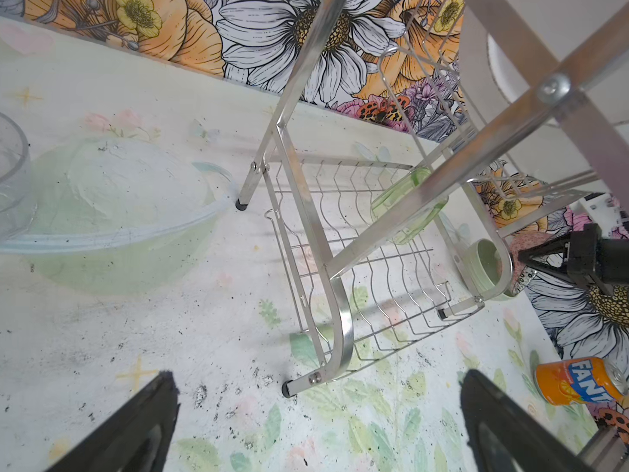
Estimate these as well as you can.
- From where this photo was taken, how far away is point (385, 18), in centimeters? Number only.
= 51.9
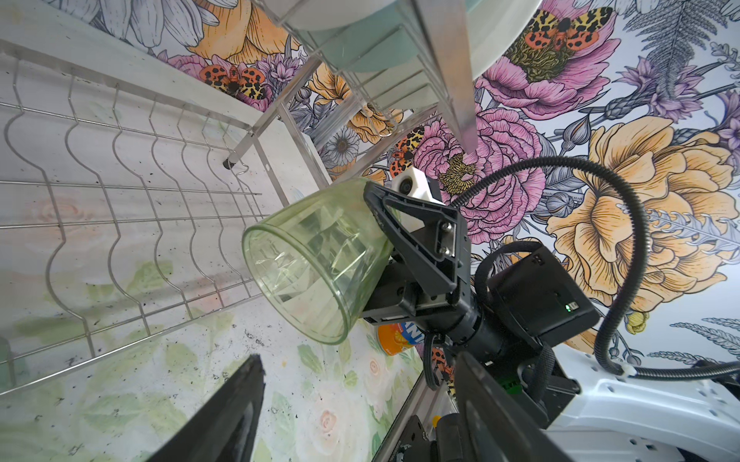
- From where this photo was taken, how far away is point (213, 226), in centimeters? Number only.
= 37.3
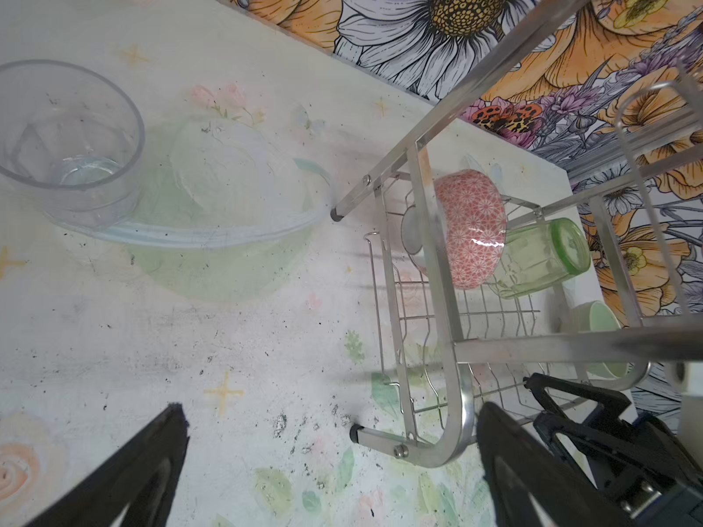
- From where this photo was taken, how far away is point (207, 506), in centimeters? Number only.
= 23.1
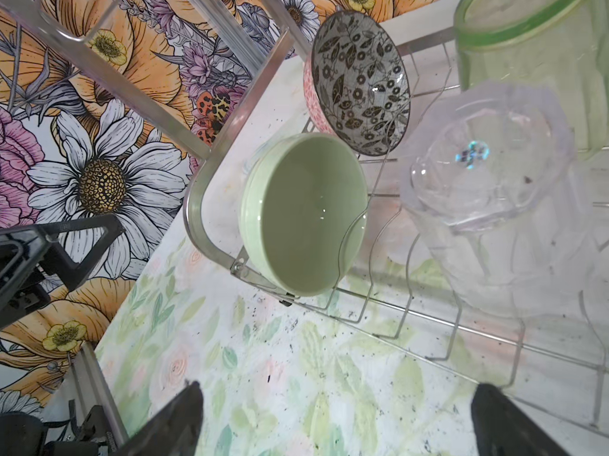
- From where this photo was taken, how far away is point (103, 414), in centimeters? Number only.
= 48.9
